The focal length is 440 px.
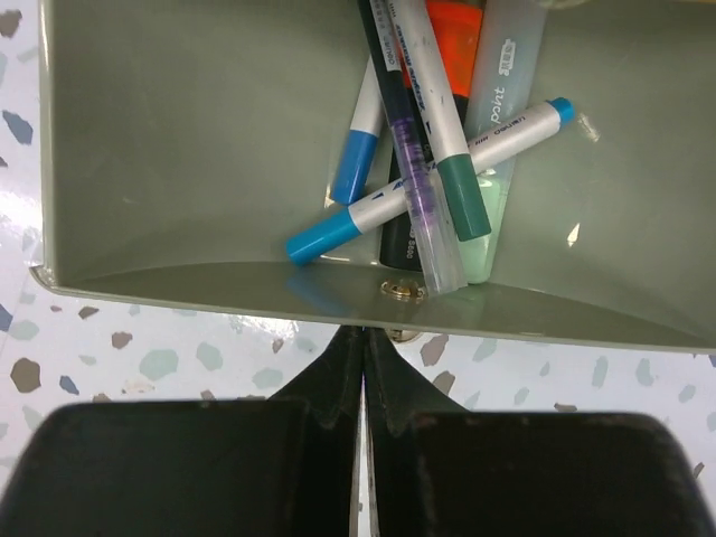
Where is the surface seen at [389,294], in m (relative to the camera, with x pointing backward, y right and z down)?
(-0.161, 0.008, 0.007)

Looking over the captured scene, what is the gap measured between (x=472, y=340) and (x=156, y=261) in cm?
16.0

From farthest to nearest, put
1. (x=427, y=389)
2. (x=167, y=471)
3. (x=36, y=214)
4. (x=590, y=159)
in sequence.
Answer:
(x=36, y=214) → (x=590, y=159) → (x=427, y=389) → (x=167, y=471)

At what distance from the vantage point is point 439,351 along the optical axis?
9.29 inches

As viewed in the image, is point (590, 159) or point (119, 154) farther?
point (590, 159)

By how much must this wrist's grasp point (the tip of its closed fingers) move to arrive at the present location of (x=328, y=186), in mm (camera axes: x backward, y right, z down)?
(-44, -16, -57)

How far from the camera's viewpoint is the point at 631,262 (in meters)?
0.173

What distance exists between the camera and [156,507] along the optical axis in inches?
1.15

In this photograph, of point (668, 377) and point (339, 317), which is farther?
point (668, 377)

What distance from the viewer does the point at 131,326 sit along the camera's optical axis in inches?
8.62

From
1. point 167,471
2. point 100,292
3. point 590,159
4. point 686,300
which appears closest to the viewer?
point 167,471

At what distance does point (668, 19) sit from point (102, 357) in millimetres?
283

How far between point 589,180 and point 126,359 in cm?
23.4

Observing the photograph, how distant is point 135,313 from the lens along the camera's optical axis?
218mm

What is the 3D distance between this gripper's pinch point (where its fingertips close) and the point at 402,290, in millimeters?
25

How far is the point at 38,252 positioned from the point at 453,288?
19.4 centimetres

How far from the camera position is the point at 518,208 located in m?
0.191

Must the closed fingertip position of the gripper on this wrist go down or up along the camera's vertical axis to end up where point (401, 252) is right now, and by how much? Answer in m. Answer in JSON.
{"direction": "up", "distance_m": 0.028}

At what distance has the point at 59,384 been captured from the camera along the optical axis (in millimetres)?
223

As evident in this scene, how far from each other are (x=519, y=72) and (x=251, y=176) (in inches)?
4.49

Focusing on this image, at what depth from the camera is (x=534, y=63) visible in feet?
0.558

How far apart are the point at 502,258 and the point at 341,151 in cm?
8.6

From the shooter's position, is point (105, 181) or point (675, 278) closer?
point (105, 181)

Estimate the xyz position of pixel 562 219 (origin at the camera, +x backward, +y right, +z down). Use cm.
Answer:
(-18.9, 8.4, -2.4)

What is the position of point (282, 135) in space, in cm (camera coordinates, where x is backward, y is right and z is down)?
(-18.4, -3.5, -5.8)

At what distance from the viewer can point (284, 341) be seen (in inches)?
8.96

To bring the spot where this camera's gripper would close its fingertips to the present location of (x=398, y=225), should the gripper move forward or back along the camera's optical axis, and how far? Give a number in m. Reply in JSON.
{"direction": "forward", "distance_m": 0.035}
